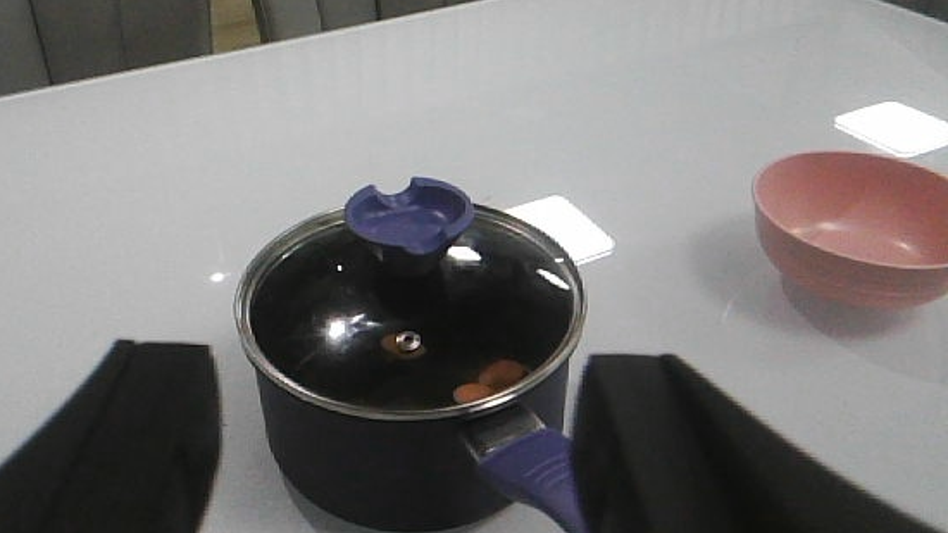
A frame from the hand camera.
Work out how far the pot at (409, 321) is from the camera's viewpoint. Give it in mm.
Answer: About 400 millimetres
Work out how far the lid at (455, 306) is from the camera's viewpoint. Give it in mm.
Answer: About 406 millimetres
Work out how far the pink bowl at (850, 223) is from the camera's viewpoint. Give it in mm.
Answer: About 569 millimetres
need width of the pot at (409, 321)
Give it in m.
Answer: About 0.138 metres
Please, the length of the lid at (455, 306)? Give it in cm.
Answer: About 16.8 centimetres
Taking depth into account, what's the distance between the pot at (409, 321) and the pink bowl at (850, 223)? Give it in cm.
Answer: About 34.4 centimetres
